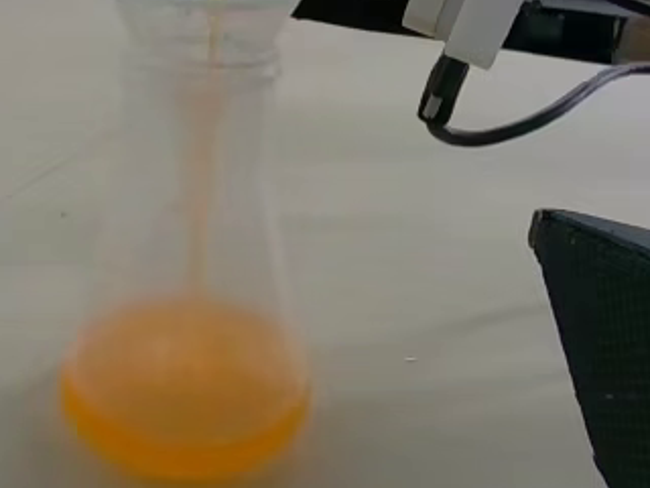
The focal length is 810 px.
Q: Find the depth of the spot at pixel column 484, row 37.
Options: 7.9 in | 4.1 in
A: 7.9 in
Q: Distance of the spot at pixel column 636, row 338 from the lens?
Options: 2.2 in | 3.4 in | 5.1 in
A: 3.4 in
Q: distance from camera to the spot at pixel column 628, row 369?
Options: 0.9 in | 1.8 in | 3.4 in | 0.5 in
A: 3.4 in
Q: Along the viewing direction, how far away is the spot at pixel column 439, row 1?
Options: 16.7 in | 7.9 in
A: 7.9 in
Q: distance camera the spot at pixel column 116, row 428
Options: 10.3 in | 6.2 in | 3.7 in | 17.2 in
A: 10.3 in
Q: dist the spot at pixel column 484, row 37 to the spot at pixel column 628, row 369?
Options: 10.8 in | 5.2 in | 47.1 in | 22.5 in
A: 5.2 in
